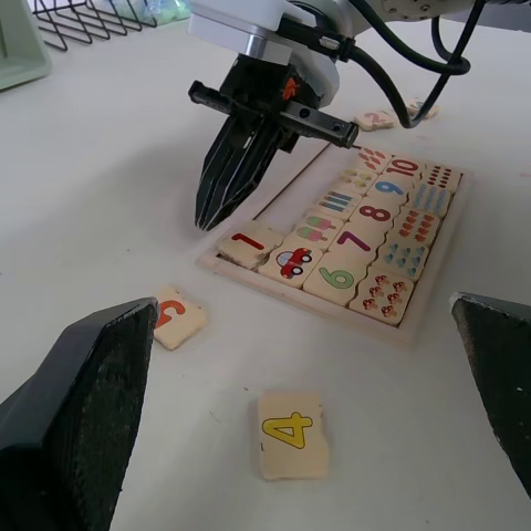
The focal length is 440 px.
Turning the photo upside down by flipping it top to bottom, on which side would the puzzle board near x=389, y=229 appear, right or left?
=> right
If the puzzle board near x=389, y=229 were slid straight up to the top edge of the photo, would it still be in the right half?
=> yes
